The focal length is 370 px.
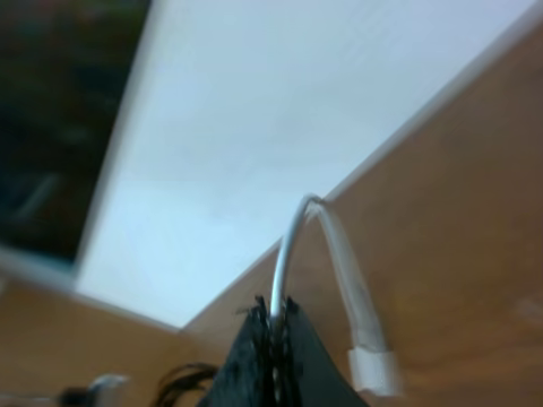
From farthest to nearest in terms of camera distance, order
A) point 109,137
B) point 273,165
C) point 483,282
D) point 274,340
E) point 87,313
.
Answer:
point 87,313
point 109,137
point 273,165
point 483,282
point 274,340

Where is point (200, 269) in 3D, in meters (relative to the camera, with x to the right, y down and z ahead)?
(-0.173, 0.162, 0.897)

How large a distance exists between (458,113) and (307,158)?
0.231 m

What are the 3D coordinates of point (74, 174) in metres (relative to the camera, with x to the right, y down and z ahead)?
(-0.437, -0.064, 0.799)

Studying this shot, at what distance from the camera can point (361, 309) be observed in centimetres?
43.9

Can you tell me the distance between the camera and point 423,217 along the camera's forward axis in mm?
412

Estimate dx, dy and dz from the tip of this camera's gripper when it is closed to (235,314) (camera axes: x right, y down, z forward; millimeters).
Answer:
(-76, 209, 706)

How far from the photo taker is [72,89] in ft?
2.075

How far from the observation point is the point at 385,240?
1.493 ft

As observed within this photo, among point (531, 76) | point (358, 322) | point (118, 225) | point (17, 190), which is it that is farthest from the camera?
point (17, 190)

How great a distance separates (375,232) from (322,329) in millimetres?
146

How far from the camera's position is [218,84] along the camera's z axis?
1.698 ft

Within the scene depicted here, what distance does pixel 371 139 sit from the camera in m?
0.552

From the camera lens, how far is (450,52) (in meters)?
0.446

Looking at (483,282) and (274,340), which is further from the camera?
(483,282)

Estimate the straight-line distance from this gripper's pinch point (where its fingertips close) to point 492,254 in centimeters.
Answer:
29.3

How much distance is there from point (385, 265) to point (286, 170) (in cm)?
24.8

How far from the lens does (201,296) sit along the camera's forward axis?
100.5cm

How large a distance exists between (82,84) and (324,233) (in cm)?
48.4

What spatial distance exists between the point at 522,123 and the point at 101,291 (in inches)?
43.41

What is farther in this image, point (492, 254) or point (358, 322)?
point (358, 322)

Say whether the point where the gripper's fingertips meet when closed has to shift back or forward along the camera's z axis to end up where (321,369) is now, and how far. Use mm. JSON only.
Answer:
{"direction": "back", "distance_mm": 30}

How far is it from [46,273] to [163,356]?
439mm

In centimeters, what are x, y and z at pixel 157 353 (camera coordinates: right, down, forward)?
(-35.4, 46.6, 113.1)

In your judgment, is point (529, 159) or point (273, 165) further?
point (273, 165)

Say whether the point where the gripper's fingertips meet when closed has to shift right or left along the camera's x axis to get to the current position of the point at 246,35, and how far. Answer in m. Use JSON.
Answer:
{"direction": "left", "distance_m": 0.030}

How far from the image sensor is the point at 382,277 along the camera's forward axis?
430 mm
